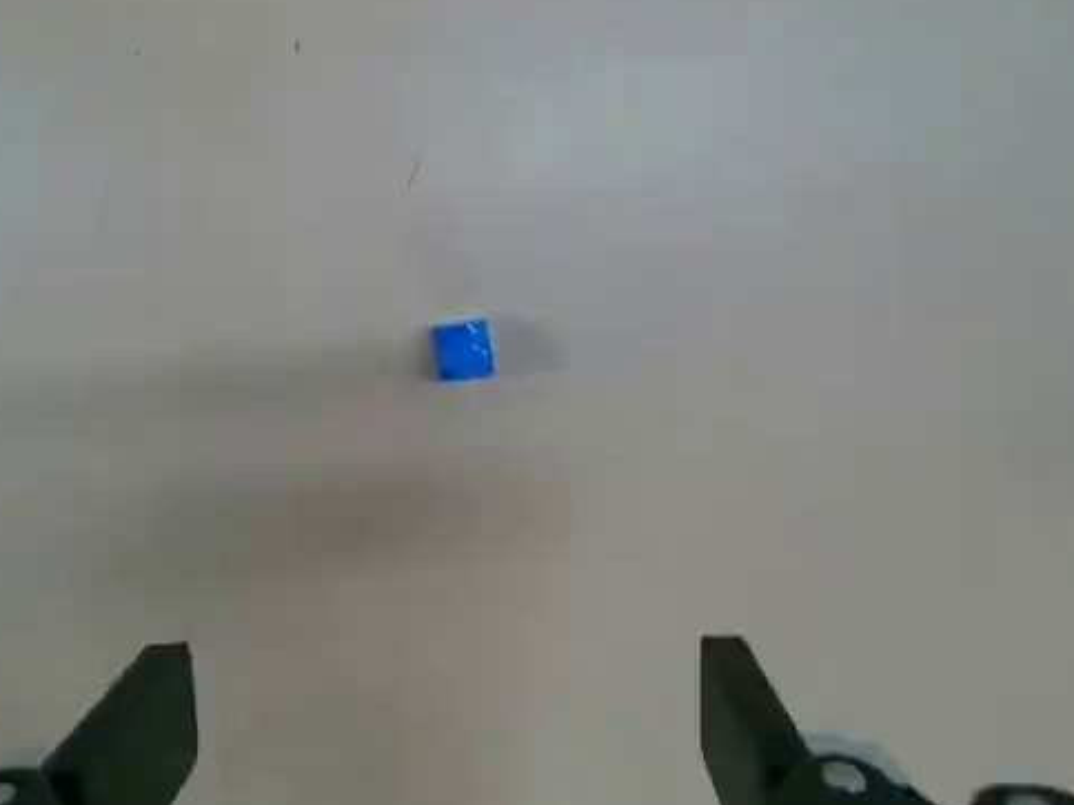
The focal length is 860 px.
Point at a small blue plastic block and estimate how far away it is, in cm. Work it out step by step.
Position in the image: (462, 340)
Edges: (459, 323), (466, 380)
Apparent size = sqrt((466 - 459)^2 + (380 - 323)^2) = 57 px
True size: about 3.3 cm
Depth = focal length * true size / apparent size = 860 * 3.3 / 57 = 49.8 cm
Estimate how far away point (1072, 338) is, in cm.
52.0
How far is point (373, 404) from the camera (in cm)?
52.4
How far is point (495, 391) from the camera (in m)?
0.523
